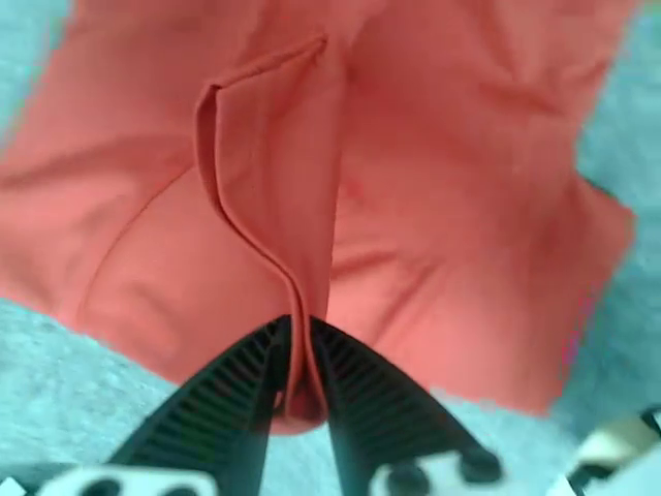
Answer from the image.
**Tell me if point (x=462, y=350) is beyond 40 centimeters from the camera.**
No

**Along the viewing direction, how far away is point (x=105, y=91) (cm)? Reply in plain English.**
Point (x=105, y=91) lies at roughly 17.7 centimeters from the camera.

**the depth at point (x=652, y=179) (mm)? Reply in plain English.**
Point (x=652, y=179) is at a depth of 193 millimeters.

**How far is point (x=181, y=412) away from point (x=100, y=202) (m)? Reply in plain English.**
The distance of point (x=181, y=412) from point (x=100, y=202) is about 0.130 meters.

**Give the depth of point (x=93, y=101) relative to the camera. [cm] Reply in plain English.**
The z-distance from the camera to point (x=93, y=101) is 17.8 centimeters.

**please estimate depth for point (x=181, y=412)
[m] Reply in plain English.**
The estimated depth of point (x=181, y=412) from the camera is 0.091 meters.

